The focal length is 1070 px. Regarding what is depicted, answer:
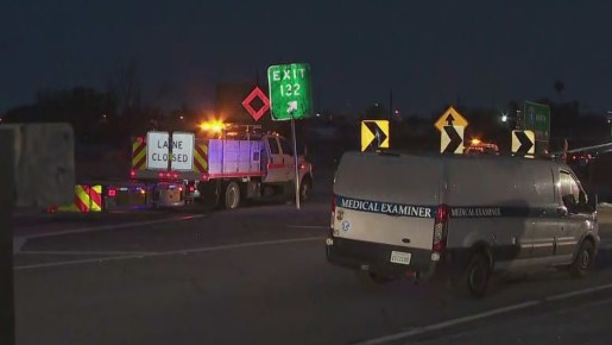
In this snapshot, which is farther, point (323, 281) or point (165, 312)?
point (323, 281)

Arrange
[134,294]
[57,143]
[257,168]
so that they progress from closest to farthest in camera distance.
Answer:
[57,143] < [134,294] < [257,168]

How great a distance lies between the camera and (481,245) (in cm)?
1505

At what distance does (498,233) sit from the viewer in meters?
15.3

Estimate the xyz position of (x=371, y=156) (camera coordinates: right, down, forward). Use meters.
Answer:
(0.92, -0.23, 15.09)

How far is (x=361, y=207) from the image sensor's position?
15054mm

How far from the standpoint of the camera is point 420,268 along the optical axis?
1441cm

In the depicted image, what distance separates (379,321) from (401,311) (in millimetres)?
874

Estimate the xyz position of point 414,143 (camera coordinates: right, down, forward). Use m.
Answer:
(8.03, -2.17, 79.58)

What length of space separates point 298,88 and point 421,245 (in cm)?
1933

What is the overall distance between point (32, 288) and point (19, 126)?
1051 centimetres

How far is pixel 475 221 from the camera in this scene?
1492cm

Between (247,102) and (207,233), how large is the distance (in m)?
10.9

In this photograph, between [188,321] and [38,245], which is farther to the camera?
[38,245]

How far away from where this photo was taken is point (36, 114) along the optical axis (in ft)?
259

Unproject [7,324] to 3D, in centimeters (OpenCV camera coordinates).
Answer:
(-136, 70, 502)

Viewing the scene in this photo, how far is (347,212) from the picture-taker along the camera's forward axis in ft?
49.9

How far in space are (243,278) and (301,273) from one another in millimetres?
1189

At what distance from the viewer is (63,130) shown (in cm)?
520

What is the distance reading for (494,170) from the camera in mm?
15278

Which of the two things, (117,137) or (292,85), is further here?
(117,137)

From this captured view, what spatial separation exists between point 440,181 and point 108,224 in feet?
44.3

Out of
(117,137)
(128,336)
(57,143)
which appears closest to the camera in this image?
(57,143)
